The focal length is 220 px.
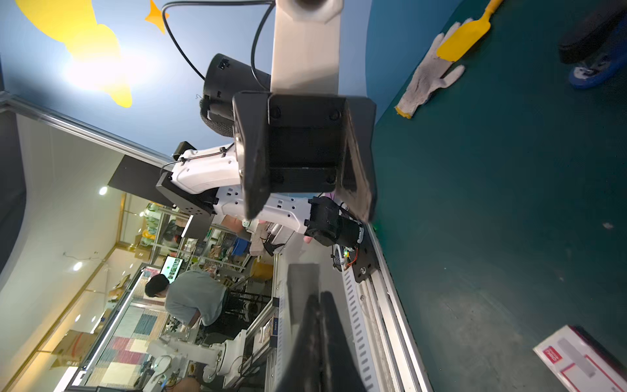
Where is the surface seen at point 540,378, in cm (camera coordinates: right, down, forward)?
(22.0, 18.3, 21.6)

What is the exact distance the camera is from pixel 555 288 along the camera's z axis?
0.750ft

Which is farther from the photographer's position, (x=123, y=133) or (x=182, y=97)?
(x=123, y=133)

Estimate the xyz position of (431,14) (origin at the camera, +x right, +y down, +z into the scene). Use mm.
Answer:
(299, -398, 566)

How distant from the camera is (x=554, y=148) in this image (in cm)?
27.0

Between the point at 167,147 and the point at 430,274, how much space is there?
85.1cm

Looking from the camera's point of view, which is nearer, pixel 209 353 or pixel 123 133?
pixel 123 133

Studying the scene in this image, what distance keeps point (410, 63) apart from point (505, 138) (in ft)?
1.31

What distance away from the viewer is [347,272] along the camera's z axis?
530 mm

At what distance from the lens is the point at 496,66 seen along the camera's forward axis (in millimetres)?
379

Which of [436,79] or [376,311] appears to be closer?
[376,311]

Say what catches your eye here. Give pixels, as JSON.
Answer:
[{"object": "blue stapler", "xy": [592, 73]}]

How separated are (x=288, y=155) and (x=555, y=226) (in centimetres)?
30.8

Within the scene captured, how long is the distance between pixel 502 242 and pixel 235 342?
1009mm

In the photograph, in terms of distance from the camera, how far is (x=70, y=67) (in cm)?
61.7

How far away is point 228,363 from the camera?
0.86m

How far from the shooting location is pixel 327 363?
0.199 feet

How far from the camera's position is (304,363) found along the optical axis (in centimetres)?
6.0
